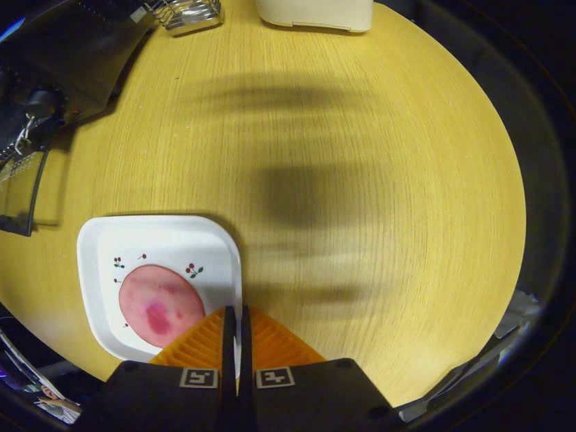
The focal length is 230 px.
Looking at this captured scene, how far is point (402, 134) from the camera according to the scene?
5.47 inches

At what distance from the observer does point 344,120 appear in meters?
0.143

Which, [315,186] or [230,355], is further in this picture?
[315,186]

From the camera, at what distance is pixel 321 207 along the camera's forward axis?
0.143 metres

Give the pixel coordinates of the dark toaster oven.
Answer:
(69, 51)

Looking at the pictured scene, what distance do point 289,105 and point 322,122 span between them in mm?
29

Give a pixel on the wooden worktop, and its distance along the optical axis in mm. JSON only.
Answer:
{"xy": [345, 168], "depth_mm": 142}

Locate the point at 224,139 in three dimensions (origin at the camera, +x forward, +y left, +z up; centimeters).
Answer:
(15.1, 4.4, 6.4)

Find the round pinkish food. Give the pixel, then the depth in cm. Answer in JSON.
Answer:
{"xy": [161, 305], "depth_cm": 14.1}

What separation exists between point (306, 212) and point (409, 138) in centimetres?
10.0

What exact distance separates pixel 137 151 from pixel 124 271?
0.123 metres

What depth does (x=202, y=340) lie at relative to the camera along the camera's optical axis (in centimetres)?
9.3

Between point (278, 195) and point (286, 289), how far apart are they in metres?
0.071

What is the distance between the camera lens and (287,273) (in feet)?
0.468

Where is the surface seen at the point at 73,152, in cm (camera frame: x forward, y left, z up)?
(16.9, 25.3, 9.4)

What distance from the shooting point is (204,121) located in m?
0.153

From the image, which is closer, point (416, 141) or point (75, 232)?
point (416, 141)

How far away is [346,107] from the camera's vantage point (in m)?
0.144

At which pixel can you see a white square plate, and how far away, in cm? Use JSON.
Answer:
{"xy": [159, 244], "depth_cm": 14.8}

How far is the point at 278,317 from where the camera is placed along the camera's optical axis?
14.1 cm

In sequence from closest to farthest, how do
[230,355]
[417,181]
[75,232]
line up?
[230,355], [417,181], [75,232]
